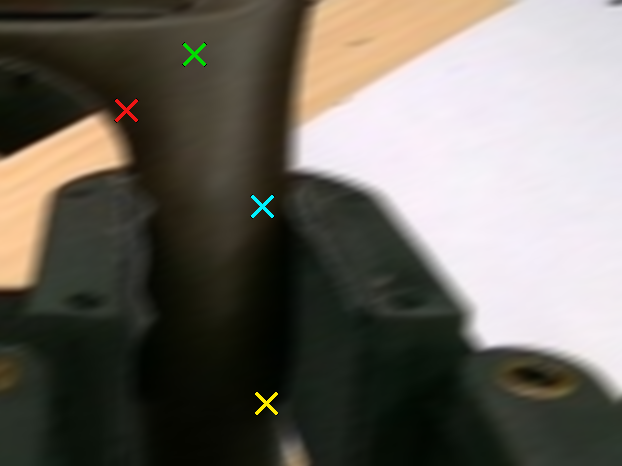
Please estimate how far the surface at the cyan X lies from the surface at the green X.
Best guess: 1.9 cm.
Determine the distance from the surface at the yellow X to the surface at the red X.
About 3.8 cm, straight-line.
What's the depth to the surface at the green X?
It's about 9.7 cm away.
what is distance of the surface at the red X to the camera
It's about 9.8 cm away.
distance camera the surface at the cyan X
Around 10.1 cm.
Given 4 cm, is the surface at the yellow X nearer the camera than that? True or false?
false
